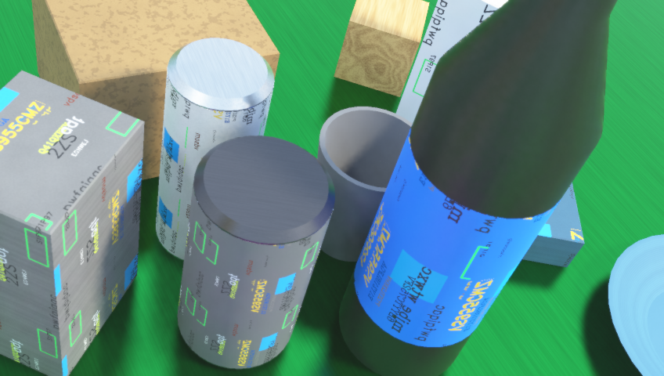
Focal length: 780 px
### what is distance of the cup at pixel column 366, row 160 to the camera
About 19.6 inches

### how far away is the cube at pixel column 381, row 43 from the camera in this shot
About 22.8 inches

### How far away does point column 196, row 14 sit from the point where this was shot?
About 18.8 inches

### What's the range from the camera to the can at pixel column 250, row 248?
About 13.6 inches

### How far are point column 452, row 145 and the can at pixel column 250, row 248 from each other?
About 3.9 inches

